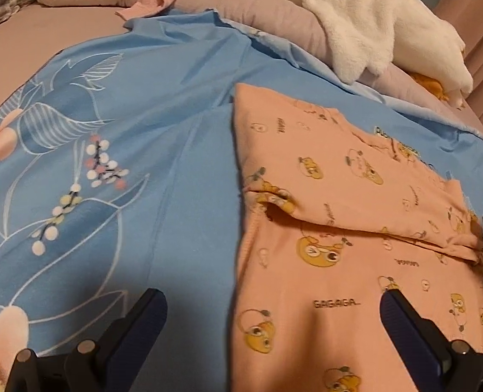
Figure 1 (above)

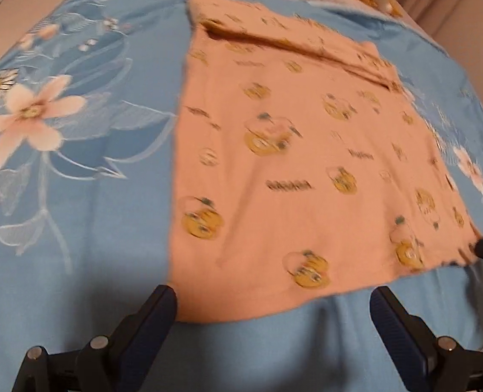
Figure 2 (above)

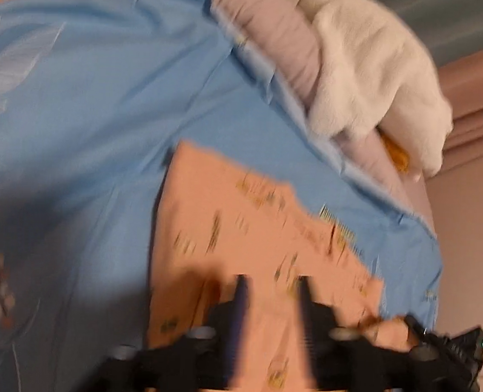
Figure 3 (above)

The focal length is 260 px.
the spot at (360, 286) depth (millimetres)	319
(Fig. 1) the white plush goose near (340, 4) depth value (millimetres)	385
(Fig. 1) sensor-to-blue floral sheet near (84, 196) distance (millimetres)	142
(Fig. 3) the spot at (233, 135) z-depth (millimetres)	247
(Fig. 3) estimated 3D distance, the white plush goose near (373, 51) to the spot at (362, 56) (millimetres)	24
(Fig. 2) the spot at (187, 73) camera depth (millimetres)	210
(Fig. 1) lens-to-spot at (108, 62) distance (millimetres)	218
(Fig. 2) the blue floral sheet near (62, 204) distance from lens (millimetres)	129
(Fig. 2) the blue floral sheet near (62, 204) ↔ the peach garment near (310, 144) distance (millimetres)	184
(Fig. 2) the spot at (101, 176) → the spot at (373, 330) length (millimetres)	192
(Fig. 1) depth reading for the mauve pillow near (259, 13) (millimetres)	372
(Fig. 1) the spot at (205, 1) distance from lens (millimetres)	365
